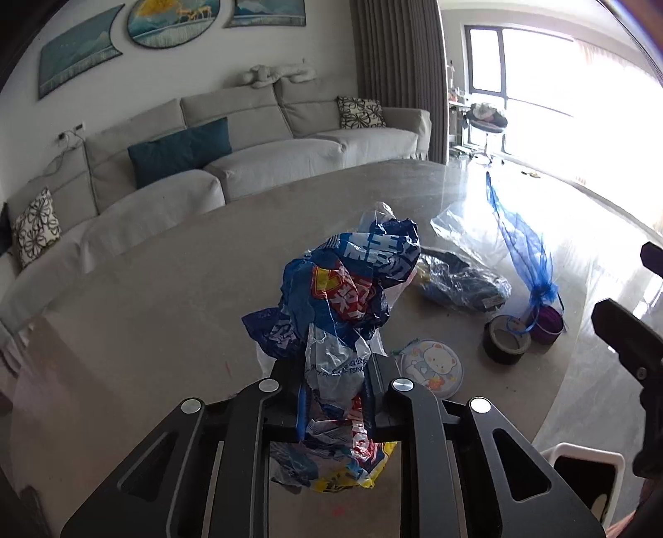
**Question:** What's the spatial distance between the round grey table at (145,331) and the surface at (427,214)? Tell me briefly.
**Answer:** My estimate is 493 mm.

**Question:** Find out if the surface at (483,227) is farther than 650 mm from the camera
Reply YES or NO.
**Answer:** NO

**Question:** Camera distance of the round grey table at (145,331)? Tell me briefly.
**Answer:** 259 mm or so.

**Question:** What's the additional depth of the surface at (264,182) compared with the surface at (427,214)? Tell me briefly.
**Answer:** I'd say 753 mm.

